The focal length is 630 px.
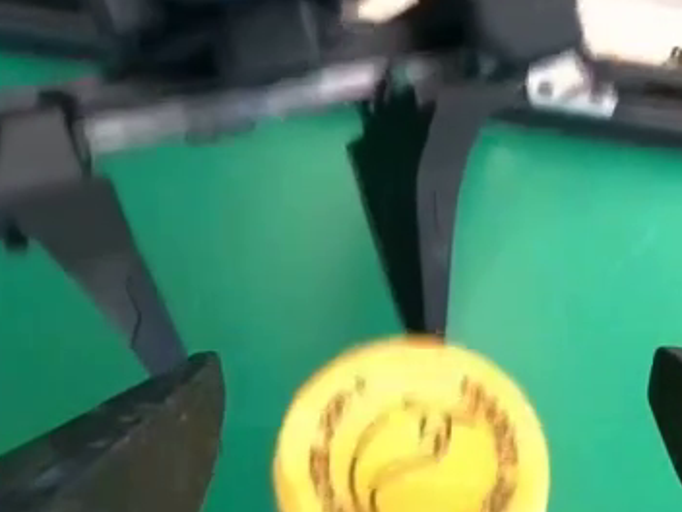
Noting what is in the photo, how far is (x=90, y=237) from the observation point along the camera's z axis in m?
0.13

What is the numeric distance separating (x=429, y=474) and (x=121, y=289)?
0.253 ft

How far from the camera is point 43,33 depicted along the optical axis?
0.36 m

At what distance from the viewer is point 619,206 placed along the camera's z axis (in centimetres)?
33.0

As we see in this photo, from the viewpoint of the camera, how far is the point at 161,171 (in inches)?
12.38

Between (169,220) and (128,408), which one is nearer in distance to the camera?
(128,408)

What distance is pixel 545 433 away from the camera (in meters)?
0.23

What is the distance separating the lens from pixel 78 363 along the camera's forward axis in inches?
9.31

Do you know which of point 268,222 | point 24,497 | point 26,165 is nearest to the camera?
point 24,497

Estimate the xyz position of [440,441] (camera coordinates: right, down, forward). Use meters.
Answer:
(0.018, 0.033, 0.111)

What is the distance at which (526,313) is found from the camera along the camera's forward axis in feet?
0.90

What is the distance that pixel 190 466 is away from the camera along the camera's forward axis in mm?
91

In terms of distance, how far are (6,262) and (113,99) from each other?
15.4cm

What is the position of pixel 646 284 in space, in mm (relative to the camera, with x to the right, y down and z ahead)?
(145, 13, 292)

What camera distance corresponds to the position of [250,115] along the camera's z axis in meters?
0.16

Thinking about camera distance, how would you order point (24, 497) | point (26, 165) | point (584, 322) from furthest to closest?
point (584, 322) → point (26, 165) → point (24, 497)

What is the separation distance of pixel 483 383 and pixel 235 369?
5.63 inches

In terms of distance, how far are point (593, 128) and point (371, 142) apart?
222 mm

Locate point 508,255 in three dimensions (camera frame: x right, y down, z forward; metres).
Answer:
(0.080, 0.000, 0.297)

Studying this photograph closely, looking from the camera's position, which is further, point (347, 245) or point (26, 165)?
point (347, 245)

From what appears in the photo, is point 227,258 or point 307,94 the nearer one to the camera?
point 307,94

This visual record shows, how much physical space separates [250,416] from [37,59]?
262mm

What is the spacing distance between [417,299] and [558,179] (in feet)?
0.65
